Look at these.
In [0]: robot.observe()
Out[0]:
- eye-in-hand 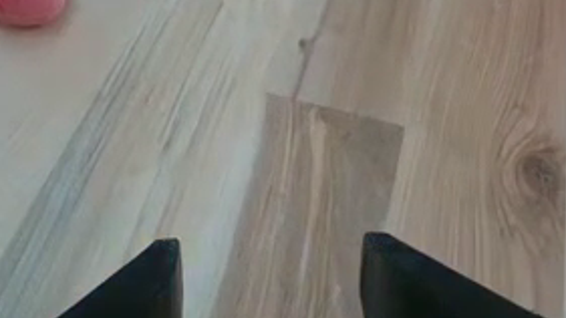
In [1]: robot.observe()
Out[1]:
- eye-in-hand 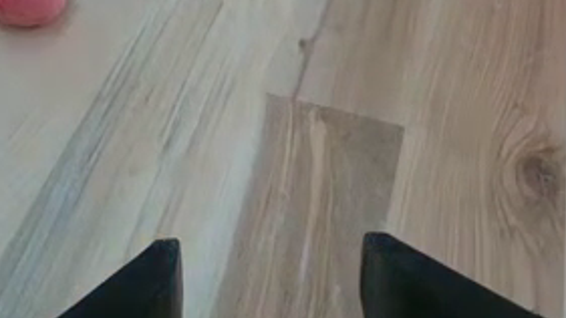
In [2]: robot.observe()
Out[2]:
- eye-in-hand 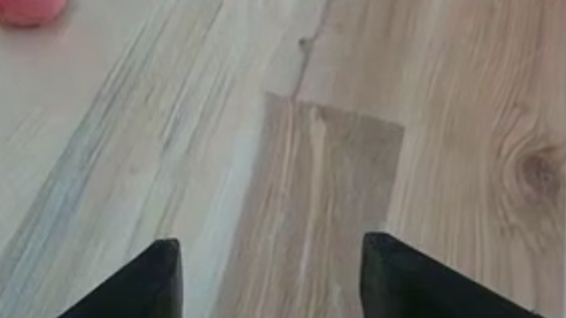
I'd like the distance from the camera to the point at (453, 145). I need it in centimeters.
19
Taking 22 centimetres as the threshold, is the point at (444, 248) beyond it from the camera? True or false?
false
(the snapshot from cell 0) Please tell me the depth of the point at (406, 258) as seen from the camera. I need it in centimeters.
10
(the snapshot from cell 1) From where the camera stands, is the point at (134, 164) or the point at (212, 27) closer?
point at (134, 164)
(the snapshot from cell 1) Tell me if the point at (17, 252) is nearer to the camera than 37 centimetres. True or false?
true
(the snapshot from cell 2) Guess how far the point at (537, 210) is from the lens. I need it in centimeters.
18
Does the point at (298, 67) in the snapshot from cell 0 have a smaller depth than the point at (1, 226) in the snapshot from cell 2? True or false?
false
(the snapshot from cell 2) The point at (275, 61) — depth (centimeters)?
20
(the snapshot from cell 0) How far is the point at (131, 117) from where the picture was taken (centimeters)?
18
